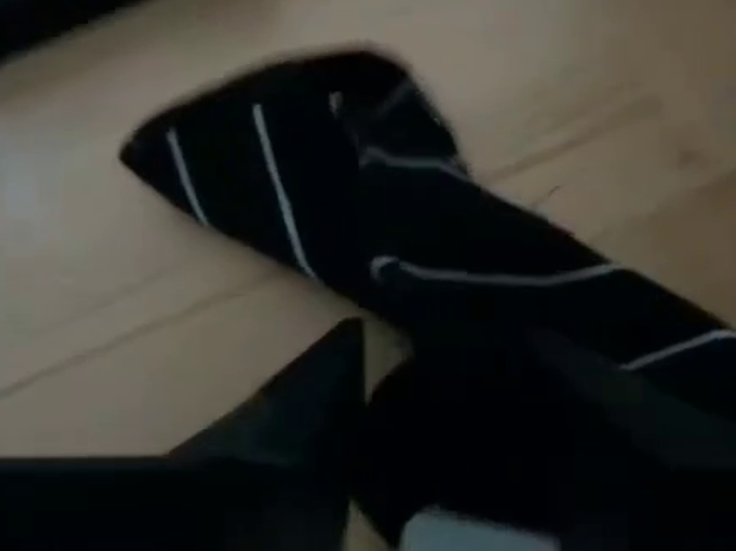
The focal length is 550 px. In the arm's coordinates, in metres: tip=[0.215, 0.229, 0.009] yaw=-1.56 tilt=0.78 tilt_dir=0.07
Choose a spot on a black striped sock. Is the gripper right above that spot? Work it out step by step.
Black striped sock: at (420, 264)
Going straight down, the gripper lands at: (440, 349)
Offset right in the image: about -0.004 m
Offset up in the image: about 0.018 m
Image right, in the arm's axes = (cos(yaw), sin(yaw)) = (cos(-1.56), sin(-1.56)) = (0.011, -1.000)
Image up, in the arm's axes = (-sin(yaw), cos(yaw)) = (1.000, 0.011)
Move = offset right * image right + offset up * image up = -0.004 * (0.011, -1.000) + 0.018 * (1.000, 0.011) = (0.018, 0.004) m
Target = tip + move = (0.215, 0.229) + (0.018, 0.004) = (0.233, 0.233) m
Length of the move = sqrt(0.018^2 + 0.004^2) = 0.018 m
Lined up (within 0.02 m)? 0.018 < 0.02, so yes
